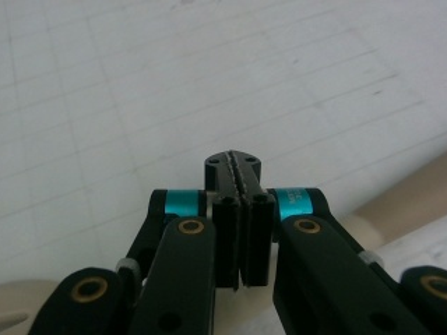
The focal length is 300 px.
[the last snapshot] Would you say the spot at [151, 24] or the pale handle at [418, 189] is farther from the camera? The spot at [151, 24].
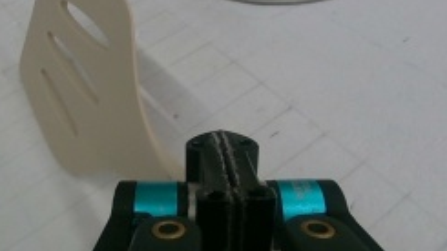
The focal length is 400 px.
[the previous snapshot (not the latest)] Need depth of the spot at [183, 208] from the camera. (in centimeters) 8.2 centimeters.
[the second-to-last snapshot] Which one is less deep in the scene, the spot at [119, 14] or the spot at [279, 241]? The spot at [279, 241].
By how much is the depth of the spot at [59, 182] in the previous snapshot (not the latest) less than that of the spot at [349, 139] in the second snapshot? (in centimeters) 3.9 centimeters.
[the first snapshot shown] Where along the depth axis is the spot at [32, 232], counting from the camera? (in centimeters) 11.9 centimeters.
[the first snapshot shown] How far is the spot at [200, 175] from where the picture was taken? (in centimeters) 13.4 centimeters.
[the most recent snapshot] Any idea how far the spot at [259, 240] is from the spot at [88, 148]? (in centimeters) 10.2 centimeters.
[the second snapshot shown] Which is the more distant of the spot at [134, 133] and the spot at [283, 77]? The spot at [283, 77].
